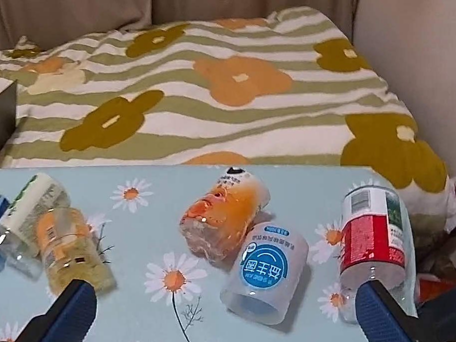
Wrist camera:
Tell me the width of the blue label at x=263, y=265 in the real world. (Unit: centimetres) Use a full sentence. For the blue label at x=263, y=265, the width is 4 cm.
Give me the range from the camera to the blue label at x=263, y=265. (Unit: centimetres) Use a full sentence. From the lens, the blue label at x=263, y=265 is about 24 cm away.
